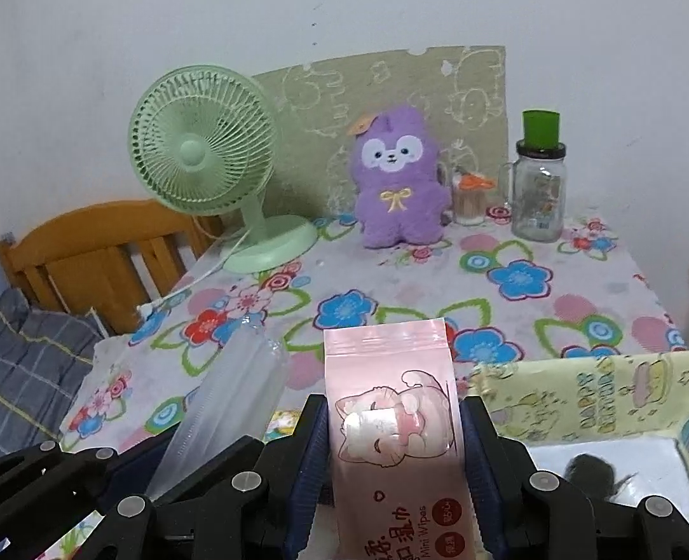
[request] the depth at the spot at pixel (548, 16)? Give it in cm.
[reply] The depth is 45.2 cm.
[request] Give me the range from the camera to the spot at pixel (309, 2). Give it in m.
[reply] Approximately 0.524 m.
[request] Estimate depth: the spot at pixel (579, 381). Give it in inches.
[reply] The spot at pixel (579, 381) sits about 8.2 in away.
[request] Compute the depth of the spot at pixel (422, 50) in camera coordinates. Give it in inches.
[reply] Somewhere near 21.2 in.
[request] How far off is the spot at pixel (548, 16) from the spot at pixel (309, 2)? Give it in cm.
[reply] Around 38.1 cm.
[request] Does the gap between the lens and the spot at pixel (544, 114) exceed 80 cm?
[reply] no
